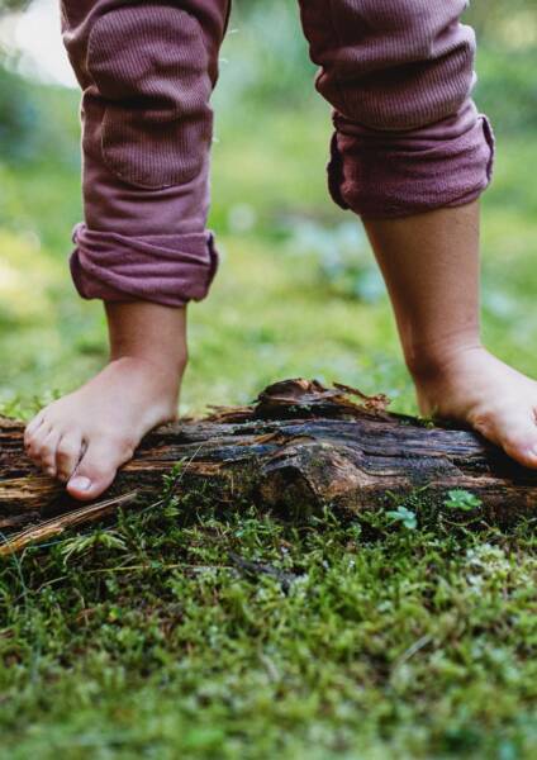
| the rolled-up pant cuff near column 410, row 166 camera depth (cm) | 77.3 |
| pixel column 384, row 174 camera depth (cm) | 78.2 |
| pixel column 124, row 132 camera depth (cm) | 77.1 |
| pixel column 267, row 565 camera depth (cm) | 68.5 |
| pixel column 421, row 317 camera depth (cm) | 81.2 |
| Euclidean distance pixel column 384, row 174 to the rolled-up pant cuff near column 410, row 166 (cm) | 1.9 |
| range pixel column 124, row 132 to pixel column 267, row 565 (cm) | 29.8 |
